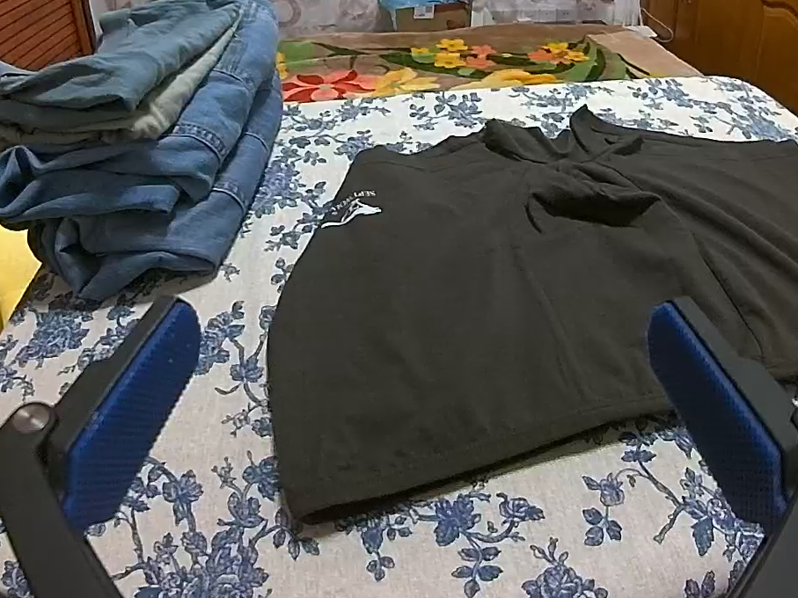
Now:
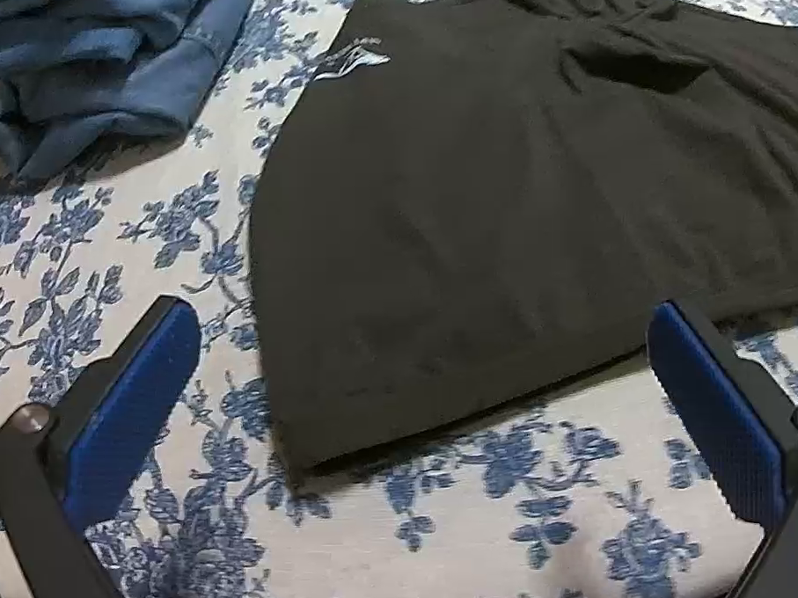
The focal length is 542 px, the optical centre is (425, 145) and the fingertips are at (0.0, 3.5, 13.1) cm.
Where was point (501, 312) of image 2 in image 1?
[460, 414]
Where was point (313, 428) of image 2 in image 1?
[310, 492]
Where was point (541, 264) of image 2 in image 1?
[493, 376]
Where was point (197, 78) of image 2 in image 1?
[226, 225]
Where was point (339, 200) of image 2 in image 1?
[337, 327]
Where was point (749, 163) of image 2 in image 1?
[687, 283]
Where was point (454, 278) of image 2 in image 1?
[425, 389]
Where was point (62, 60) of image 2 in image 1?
[116, 208]
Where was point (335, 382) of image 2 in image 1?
[330, 461]
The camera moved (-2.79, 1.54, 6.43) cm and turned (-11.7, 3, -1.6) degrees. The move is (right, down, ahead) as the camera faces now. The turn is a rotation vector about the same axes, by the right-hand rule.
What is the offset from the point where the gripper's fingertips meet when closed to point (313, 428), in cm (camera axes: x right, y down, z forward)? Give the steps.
Same point in image 1: (310, 492)
Lens distortion: too large to triangulate
Estimated depth ~ 14.1 cm
Right of the camera ~ -3.3 cm
Down from the camera ~ 8.3 cm
From the fingertips = (right, down, depth) - fingertips = (-3.3, 8.3, 14.1) - (0.0, 3.5, 13.1) = (-3.3, 4.8, 1.0) cm
Between the fingers? no
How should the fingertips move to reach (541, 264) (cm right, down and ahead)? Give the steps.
Same point in image 1: (493, 376)
Lens distortion: large, but it mostly cancels out here
With the camera's turn undone = (493, 376) rotated by (11.7, -3, 1.6) degrees = (456, 255)
Parallax in x = 456 - 541 = -85 px
Pixels from centre = 456 - 425 = 31 px
Depth = (focal length * move right - pixels from centre * move ahead) / parallax = (542 * (-2.79) - 31 * 6.43) / (-85) = (-1512.18 - 199.33) / (-85) = -1711.51 / (-85) = 20.1 cm
Right of the camera ~ 4.4 cm
Down from the camera ~ 4.6 cm
From the fingertips = (right, down, depth) - fingertips = (4.4, 4.6, 20.1) - (0.0, 3.5, 13.1) = (4.4, 1.1, 7.0) cm
Between the fingers? no
